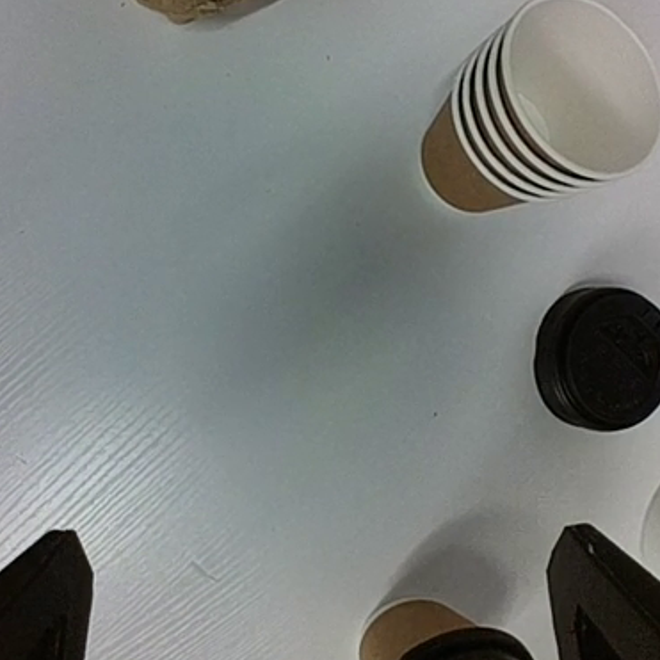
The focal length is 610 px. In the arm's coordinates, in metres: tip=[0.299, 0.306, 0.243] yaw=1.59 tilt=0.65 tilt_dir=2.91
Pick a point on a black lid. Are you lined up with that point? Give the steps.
Black lid: at (607, 354)
Spot straight below the gripper: (239, 425)
Error right in the picture: about 0.214 m
Error up in the picture: about 0.033 m
Picture right, in the arm's axes = (cos(yaw), sin(yaw)) = (cos(1.59), sin(1.59)) = (-0.019, 1.000)
Picture up, in the arm's axes = (-sin(yaw), cos(yaw)) = (-1.000, -0.019)
Move = error right * picture right + error up * picture up = 0.214 * (-0.019, 1.000) + 0.033 * (-1.000, -0.019) = (-0.037, 0.213) m
Goal = tip + move = (0.299, 0.306) + (-0.037, 0.213) = (0.262, 0.519) m
Length of the move = sqrt((-0.037)^2 + 0.213^2) = 0.216 m
Lined up (within 0.02 m)? 0.216 >= 0.02, so no
